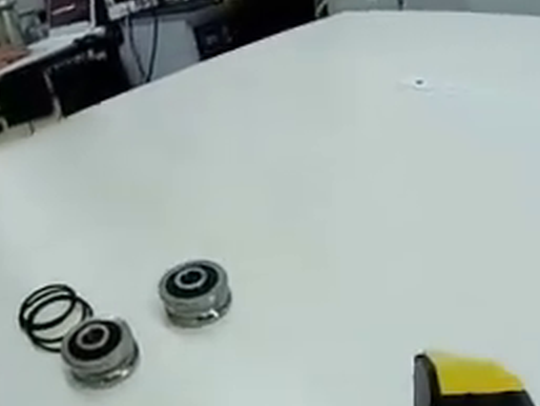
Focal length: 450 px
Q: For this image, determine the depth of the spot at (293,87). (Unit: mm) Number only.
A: 630
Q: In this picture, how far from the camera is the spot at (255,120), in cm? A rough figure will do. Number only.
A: 53
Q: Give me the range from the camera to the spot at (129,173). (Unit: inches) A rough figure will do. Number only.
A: 18
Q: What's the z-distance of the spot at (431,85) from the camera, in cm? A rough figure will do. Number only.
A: 55
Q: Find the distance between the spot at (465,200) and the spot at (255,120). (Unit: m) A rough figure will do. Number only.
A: 0.29
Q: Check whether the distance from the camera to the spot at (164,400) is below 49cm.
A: yes
